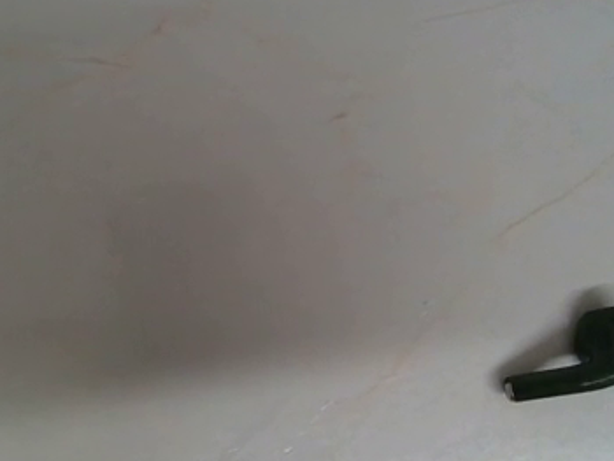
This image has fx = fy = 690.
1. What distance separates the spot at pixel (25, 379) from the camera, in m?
0.139
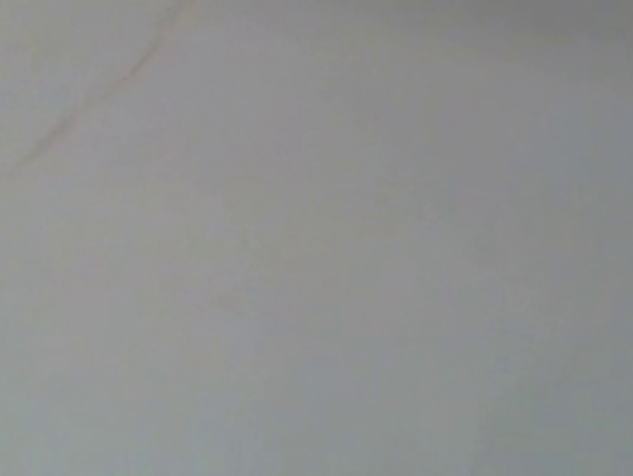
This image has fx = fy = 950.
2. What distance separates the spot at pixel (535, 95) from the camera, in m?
0.294
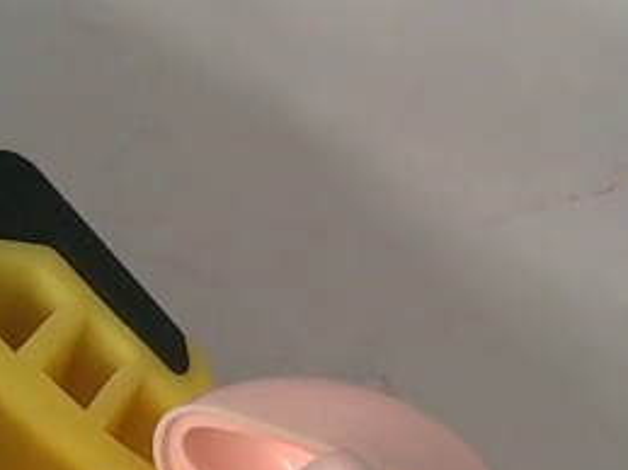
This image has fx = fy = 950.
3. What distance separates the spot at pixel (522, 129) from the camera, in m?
0.280
